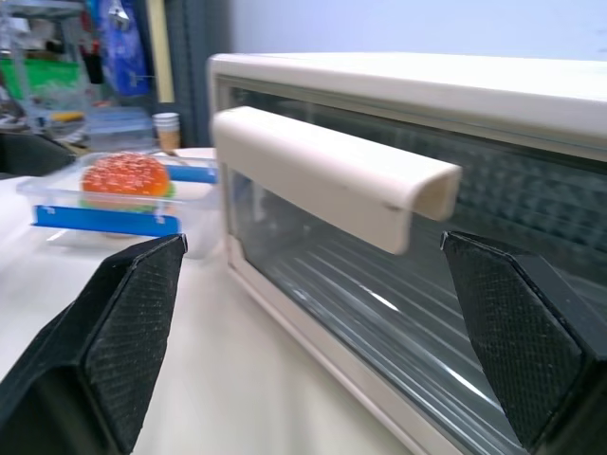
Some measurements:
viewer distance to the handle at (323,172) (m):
0.13
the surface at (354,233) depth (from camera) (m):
0.14
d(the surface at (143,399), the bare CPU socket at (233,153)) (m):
Not in this picture
